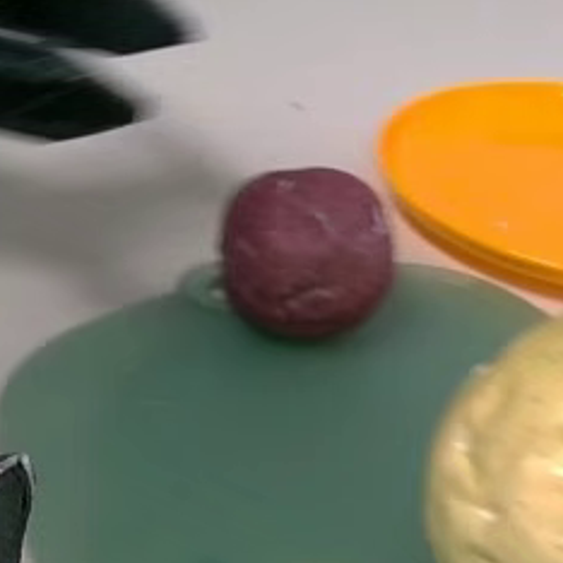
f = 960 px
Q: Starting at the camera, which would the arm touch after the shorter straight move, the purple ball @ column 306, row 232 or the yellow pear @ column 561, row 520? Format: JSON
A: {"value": "the yellow pear"}
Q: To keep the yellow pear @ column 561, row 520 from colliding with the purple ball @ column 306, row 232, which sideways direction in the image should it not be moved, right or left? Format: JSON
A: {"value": "left"}
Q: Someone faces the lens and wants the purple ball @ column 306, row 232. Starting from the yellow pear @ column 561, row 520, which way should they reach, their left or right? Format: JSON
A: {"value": "right"}
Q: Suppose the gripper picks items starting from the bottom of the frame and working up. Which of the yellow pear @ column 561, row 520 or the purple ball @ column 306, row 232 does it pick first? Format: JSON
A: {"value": "the yellow pear"}
